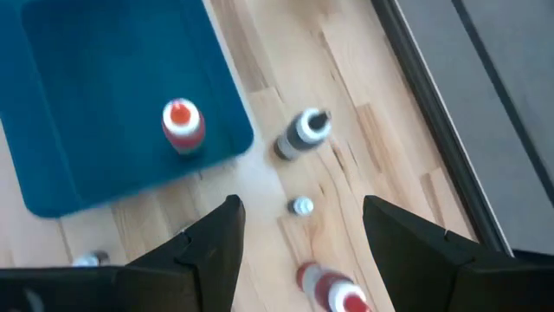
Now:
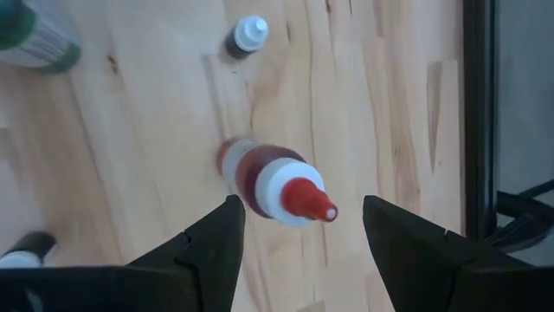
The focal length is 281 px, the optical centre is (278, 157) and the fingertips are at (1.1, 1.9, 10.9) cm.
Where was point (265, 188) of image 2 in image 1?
[334, 301]
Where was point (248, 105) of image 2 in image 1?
[308, 240]
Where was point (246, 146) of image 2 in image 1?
[316, 274]
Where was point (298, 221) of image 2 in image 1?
out of view
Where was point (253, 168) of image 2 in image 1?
[324, 288]
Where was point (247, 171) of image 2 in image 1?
[321, 291]
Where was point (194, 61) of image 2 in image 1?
[272, 223]
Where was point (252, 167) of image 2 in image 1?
[324, 288]
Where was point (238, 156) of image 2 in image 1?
[313, 281]
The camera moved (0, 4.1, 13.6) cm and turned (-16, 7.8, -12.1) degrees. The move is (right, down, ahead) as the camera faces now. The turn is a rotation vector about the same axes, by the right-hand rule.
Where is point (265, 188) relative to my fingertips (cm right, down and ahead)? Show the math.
Same point in image 1: (334, 301)
Lens distortion: small, but the shift is too small to rely on once the turn is undone
Estimated depth ≈ 11.5 cm
Right of the camera = (x − centre x) × depth / focal length = (265 − 278) × 11.5 / 281 = -0.5 cm
Down from the camera = (y − centre y) × depth / focal length = (188 − 157) × 11.5 / 281 = 1.3 cm
Offset = (right, down, depth) − fingertips = (-0.5, 1.3, 11.5) − (1.1, 1.9, 10.9) = (-1.6, -0.6, 0.6) cm
Is that point where the fingertips would close? maybe
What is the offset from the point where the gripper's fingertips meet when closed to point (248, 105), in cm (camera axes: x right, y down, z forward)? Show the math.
Same point in image 1: (308, 240)
Lens distortion: small
With the camera's turn undone = (308, 240) rotated by (16, -7.8, 12.1) degrees = (260, 160)
Shift in y = 160 − 105 = 55 px
Pixels from centre = 160 − 157 = 3 px
Depth = (focal length × move down − pixels from centre × move ahead) / shift = (281 × 4.1 − 3 × 13.6) / 55 = (1152.1 − 40.8) / 55 = 1111.3 / 55 = 20.2 cm
Right of the camera = (x − centre x) × depth / focal length = (248 − 278) × 20.2 / 281 = -2.2 cm
Down from the camera = (y − centre y) × depth / focal length = (105 − 157) × 20.2 / 281 = -3.7 cm
Offset = (right, down, depth) − fingertips = (-2.2, -3.7, 20.2) − (1.1, 1.9, 10.9) = (-3.3, -5.6, 9.3) cm
Is that point where the fingertips would close? no
